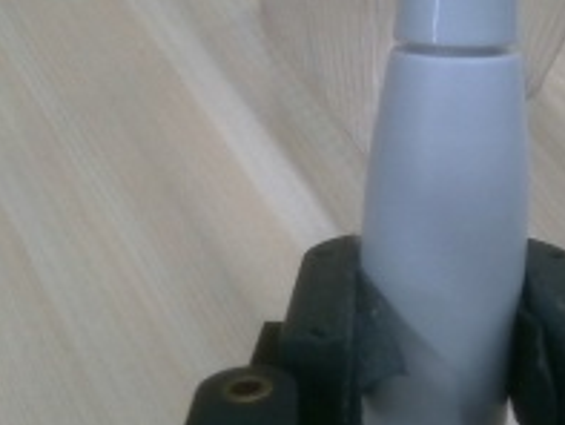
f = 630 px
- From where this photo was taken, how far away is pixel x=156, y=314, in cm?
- 22.0 cm
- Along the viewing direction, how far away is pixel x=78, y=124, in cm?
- 25.7 cm
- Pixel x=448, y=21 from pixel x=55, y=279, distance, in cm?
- 18.8 cm
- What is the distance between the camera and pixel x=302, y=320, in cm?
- 7.7 cm
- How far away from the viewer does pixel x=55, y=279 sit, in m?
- 0.230 m
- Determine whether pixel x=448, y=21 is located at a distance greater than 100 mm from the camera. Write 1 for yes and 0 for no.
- 0
